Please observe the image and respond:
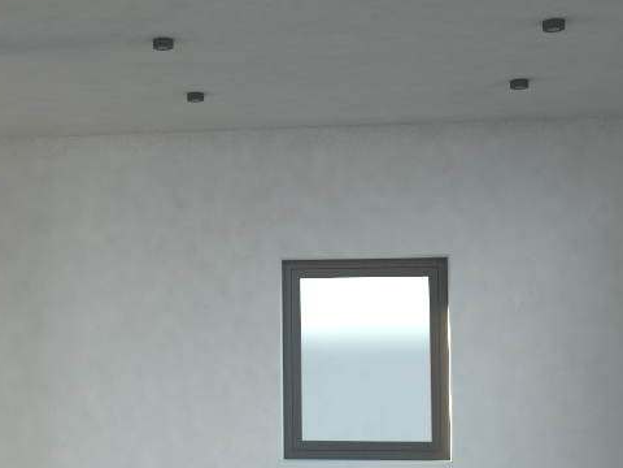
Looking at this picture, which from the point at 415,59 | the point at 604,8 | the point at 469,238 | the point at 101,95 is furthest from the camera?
the point at 469,238

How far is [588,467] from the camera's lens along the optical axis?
6078mm

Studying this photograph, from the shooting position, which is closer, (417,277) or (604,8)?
(604,8)

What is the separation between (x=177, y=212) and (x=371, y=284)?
3.76 ft

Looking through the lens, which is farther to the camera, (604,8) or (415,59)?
(415,59)

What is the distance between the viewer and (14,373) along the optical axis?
6244 mm

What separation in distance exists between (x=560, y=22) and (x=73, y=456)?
11.3 feet

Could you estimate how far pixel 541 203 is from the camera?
624 cm

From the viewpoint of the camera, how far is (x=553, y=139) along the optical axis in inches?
247

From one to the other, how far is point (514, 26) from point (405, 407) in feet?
8.28

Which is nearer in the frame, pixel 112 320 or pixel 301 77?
pixel 301 77

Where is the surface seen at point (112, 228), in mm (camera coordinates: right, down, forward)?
(-1102, -34, 6310)

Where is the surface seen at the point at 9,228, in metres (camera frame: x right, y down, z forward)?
(-1.69, -0.04, 6.34)

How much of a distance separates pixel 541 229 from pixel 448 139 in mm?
678

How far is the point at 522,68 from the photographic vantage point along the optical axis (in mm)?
5179

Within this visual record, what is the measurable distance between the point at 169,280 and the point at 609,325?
7.60 ft

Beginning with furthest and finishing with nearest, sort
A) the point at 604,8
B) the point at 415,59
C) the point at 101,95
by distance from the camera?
1. the point at 101,95
2. the point at 415,59
3. the point at 604,8

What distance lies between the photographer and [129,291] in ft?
20.6

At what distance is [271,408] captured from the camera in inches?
243

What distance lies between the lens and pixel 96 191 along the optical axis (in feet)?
20.8

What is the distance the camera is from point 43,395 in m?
6.23

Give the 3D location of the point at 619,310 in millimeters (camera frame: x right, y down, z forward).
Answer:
(1576, 397, 6160)

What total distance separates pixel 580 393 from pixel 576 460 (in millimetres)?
348
